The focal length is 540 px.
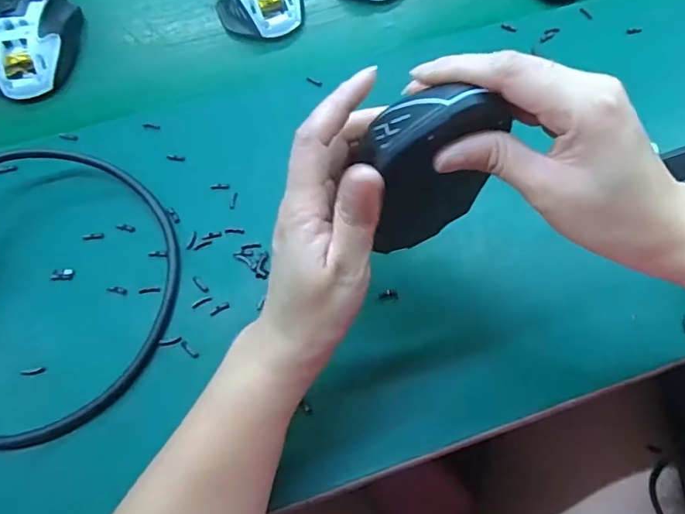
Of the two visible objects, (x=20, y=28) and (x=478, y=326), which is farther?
(x=20, y=28)

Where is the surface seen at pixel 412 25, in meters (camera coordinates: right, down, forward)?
(0.063, -0.206, 0.459)

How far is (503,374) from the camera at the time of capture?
14.41 inches

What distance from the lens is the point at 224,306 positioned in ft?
1.220

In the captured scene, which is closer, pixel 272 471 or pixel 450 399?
pixel 272 471

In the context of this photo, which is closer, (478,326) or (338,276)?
(338,276)

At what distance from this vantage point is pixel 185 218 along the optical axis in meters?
0.397

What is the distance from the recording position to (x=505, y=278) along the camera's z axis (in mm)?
372

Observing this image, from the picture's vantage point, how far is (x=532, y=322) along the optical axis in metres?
0.367

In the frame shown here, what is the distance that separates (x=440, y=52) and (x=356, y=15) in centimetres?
8.8

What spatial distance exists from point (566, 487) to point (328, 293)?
0.397m

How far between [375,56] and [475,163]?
244 millimetres

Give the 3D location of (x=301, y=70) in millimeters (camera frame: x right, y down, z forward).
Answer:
(-33, -156, 438)

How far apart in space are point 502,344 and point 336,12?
0.319m

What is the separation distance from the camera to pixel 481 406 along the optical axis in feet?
1.202

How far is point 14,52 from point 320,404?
0.368 metres

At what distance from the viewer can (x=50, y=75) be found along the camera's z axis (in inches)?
17.51

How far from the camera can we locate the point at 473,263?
0.375 metres

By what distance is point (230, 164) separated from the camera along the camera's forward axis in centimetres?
40.9

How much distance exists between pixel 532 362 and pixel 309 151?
0.219 meters

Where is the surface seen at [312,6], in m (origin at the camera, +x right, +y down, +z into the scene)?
(-0.027, -0.228, 0.473)

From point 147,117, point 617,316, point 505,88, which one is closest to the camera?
point 505,88

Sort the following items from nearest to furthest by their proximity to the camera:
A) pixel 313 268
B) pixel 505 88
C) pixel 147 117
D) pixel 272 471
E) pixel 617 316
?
pixel 505 88 → pixel 313 268 → pixel 272 471 → pixel 617 316 → pixel 147 117
